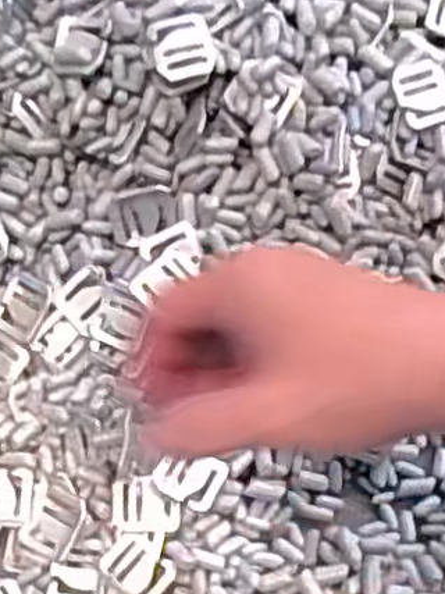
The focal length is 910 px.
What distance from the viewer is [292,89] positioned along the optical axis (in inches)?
19.28

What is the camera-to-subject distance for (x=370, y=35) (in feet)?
1.683

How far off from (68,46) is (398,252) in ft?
0.685

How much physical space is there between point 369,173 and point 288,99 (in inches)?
2.33

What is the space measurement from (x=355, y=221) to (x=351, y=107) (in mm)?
60

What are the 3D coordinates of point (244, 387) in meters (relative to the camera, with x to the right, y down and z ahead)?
(0.006, 0.027, 0.272)

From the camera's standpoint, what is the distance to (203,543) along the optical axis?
1.545 ft

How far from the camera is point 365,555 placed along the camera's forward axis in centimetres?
47.0

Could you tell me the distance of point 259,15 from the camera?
50.0cm

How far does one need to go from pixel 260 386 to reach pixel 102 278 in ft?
0.772

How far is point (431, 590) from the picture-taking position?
0.462 metres

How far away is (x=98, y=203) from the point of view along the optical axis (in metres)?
0.501

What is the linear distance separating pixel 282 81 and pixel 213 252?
9.5 cm

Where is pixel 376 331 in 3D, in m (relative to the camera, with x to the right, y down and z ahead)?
(0.043, 0.010, 0.257)

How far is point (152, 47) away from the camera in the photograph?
0.490 metres

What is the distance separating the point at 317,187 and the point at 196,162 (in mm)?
65

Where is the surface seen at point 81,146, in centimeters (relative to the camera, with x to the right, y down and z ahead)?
(-7.7, -8.1, 50.4)

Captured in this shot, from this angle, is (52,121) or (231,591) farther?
(52,121)

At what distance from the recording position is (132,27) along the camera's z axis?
0.501m
